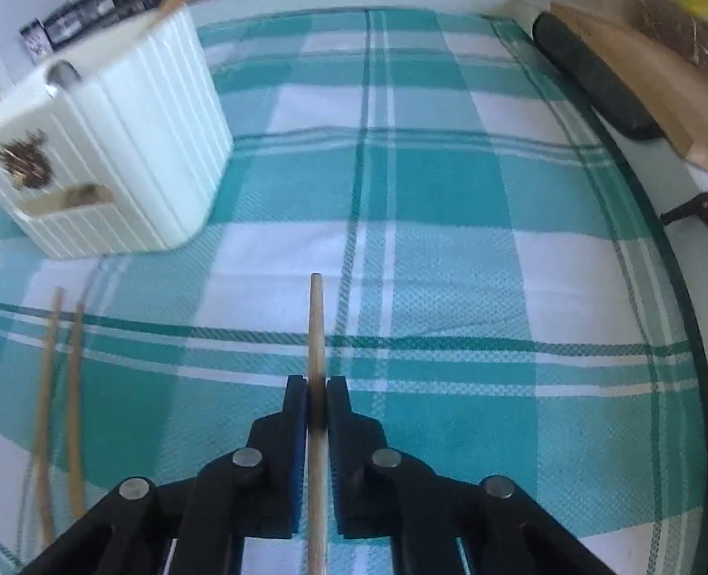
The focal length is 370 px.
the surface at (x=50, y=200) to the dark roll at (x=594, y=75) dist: 438 mm
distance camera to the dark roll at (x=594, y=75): 237 mm
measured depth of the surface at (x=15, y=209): 164 mm
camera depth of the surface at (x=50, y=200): 162 mm
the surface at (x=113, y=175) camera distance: 153 mm
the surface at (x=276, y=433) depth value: 80 mm
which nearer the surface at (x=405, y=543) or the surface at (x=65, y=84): the surface at (x=405, y=543)
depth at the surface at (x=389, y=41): 369 mm
